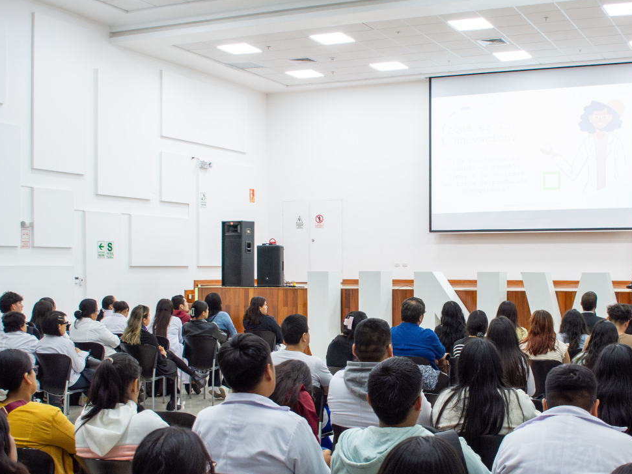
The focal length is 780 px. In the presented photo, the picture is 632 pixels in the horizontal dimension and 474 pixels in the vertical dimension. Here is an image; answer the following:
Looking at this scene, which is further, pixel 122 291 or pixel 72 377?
pixel 122 291

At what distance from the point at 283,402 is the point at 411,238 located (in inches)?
450

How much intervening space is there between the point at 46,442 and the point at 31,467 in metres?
0.17

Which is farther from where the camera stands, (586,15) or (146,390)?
(586,15)

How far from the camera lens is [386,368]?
282 cm

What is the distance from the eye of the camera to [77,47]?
11977 millimetres

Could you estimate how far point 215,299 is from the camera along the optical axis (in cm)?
889

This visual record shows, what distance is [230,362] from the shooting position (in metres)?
3.10

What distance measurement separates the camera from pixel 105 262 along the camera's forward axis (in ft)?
40.1

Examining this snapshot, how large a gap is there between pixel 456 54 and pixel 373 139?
2852 mm

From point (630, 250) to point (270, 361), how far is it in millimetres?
11302

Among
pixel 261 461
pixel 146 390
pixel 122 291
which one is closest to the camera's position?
pixel 261 461

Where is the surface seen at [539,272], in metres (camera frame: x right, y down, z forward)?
(2.94, 0.46, 10.04)

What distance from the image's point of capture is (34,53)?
11.3m

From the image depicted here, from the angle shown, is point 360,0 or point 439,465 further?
point 360,0

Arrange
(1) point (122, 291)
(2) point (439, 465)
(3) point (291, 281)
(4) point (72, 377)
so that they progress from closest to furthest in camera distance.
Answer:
(2) point (439, 465) → (4) point (72, 377) → (1) point (122, 291) → (3) point (291, 281)

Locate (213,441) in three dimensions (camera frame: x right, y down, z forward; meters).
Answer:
(-0.39, 0.78, 2.96)

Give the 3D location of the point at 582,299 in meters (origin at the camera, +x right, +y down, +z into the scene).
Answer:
(2.49, 0.58, 7.08)

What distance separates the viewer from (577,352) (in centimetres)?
558

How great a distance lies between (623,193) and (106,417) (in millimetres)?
11461

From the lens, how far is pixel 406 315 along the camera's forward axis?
562cm

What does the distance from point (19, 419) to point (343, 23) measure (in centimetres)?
906

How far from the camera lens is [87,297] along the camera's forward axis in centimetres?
1196
